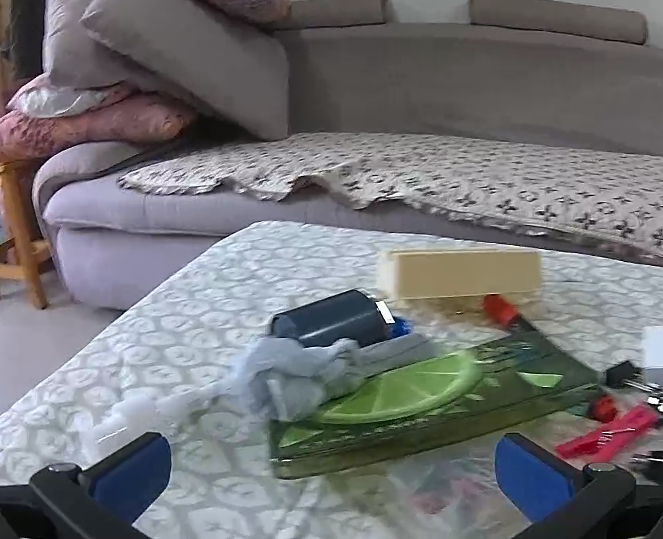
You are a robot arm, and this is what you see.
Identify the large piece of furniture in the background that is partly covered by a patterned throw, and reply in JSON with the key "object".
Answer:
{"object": "sofa"}
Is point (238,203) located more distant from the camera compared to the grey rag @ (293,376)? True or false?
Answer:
True.
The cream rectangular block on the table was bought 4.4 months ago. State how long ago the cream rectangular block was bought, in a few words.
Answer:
4.4 months ago
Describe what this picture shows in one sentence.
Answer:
A robot gripper faces a table with a patterned cover holding a lime-print pack, a grey cloth, a dark cylinder and other small items, with a grey sofa behind it.
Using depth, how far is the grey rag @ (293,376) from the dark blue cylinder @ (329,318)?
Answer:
0.047m.
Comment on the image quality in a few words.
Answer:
Evenly lit but slightly soft
